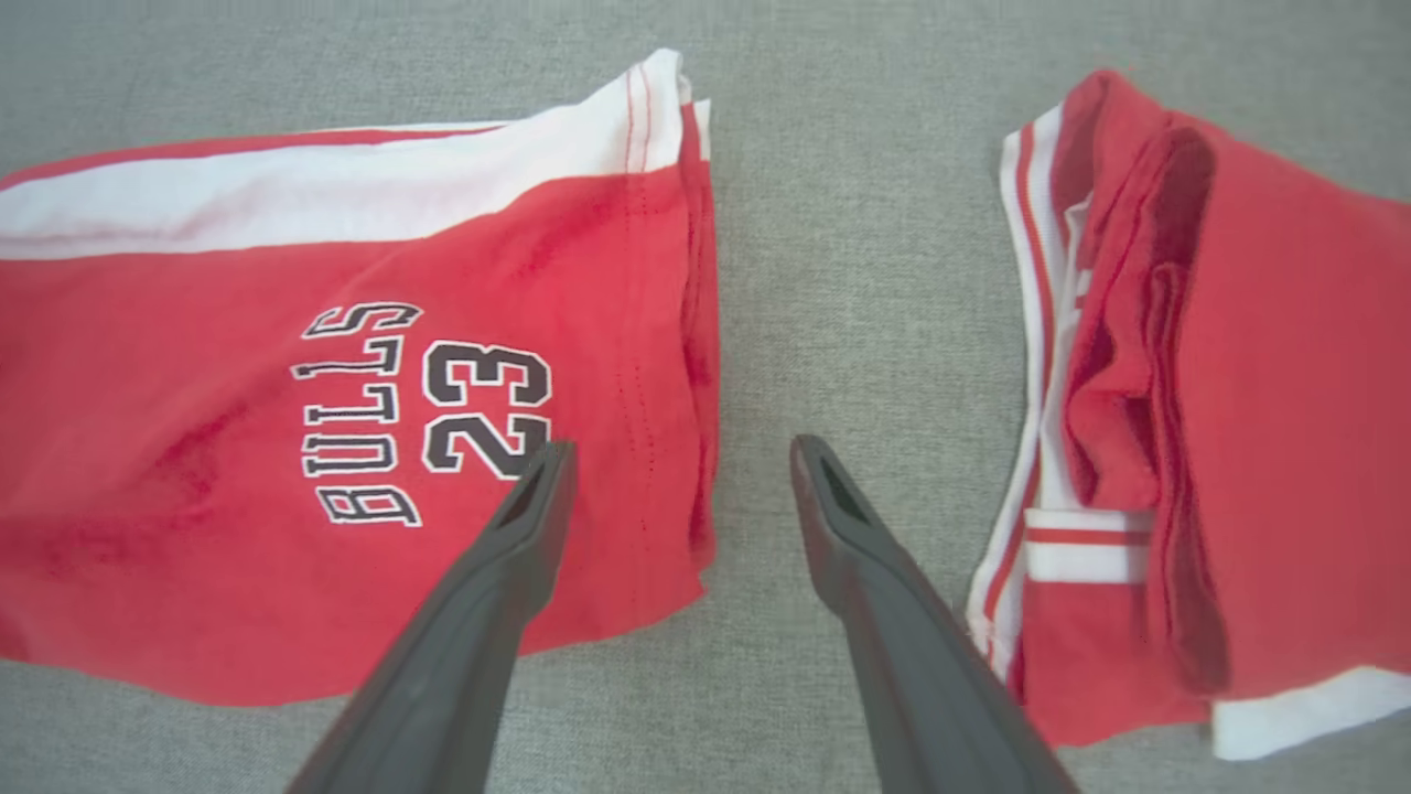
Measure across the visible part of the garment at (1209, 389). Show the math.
True size ≈ 13.9 cm
Opposite edges: (1185, 720), (1228, 136)
Apparent size = √((1228 - 1185)² + (720 - 136)²) = 586 px
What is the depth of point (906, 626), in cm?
6.8
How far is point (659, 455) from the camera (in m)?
0.141
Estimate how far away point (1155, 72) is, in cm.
16.6
